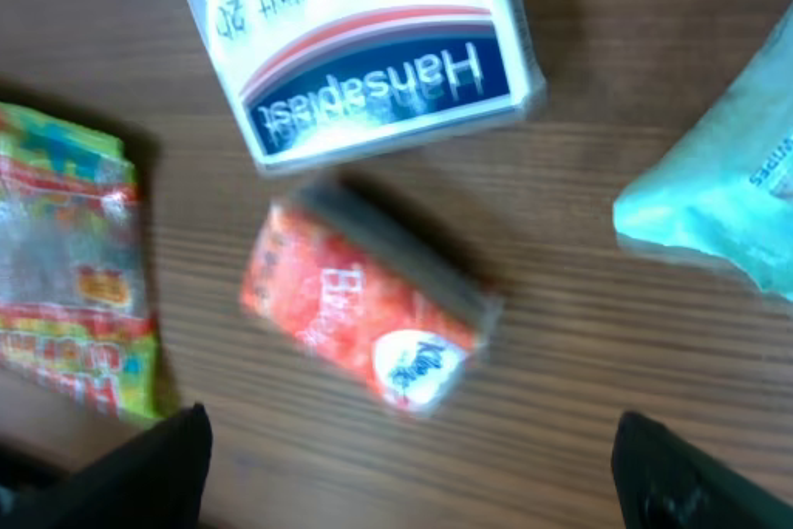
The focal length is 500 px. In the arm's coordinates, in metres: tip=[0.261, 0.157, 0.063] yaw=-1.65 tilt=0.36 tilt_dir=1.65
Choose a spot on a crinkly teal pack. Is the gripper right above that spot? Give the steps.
Crinkly teal pack: at (787, 189)
Where the gripper would land: (498, 253)
Gap right in the picture ≈ 0.058 m
Gap up in the picture ≈ 0.043 m
Picture right, in the arm's axes = (cos(yaw), sin(yaw)) = (cos(-1.65), sin(-1.65)) = (-0.079, -0.997)
Picture up, in the arm's axes = (-sin(yaw), cos(yaw)) = (0.997, -0.079)
Move = gap right * picture right + gap up * picture up = 0.058 * (-0.079, -0.997) + 0.043 * (0.997, -0.079) = (0.038, -0.061) m
Goal = tip + move = (0.261, 0.157) + (0.038, -0.061) = (0.299, 0.096) m
Length of the move = sqrt(0.038^2 + (-0.061)^2) = 0.072 m
Lined up (within 0.02 m)? 0.072 >= 0.02, so no
